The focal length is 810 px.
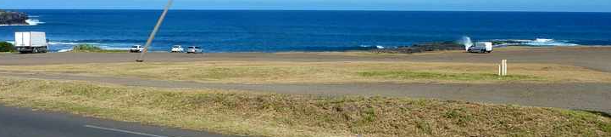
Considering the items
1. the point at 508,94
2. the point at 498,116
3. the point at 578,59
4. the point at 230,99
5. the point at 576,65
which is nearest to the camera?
the point at 498,116

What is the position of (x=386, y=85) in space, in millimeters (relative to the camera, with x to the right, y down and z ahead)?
(2552, 532, 25435)

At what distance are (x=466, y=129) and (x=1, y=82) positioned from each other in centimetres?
1374

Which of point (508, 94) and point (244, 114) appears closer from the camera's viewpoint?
point (244, 114)

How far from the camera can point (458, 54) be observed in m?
64.6

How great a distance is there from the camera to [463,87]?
2500 cm

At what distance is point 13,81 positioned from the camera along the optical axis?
21.9 metres

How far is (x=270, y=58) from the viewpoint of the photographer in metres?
54.1

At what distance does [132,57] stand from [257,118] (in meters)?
39.3

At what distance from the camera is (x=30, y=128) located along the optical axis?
13451 millimetres

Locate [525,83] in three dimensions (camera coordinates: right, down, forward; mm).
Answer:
(7284, 505, 26632)

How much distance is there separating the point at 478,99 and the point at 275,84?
24.1 ft

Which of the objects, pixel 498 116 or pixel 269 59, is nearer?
pixel 498 116

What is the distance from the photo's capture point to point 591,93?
23.2 m

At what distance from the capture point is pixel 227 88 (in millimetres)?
22501

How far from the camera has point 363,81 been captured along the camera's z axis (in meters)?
27.5

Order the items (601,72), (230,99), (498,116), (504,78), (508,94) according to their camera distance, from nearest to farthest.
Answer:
(498,116) → (230,99) → (508,94) → (504,78) → (601,72)

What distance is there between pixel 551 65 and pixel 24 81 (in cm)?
2823

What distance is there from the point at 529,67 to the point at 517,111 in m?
25.8

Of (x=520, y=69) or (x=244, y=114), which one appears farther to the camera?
(x=520, y=69)

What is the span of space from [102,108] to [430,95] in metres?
8.92

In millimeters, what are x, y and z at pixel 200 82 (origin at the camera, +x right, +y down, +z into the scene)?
(-3364, 434, 26242)

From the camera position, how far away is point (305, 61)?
47.4m
